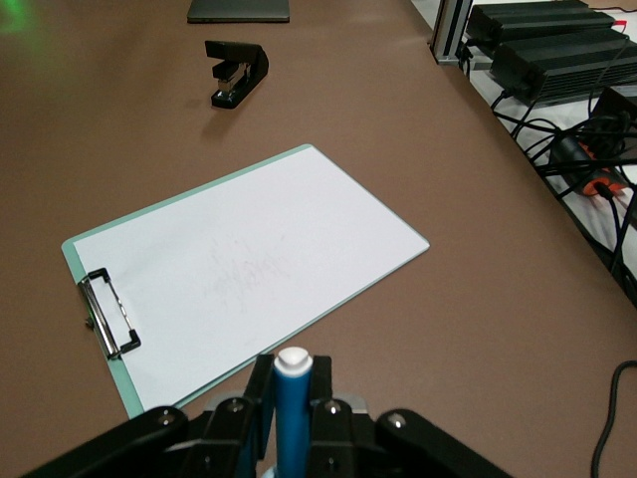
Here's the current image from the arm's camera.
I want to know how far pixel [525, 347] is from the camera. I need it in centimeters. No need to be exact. 33 centimeters
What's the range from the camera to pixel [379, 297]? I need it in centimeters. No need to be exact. 36 centimeters
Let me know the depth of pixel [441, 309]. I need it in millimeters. 354 millimeters
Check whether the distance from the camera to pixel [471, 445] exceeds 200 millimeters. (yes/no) yes
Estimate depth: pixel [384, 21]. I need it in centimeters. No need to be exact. 84 centimeters
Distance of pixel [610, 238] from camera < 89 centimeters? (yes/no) yes
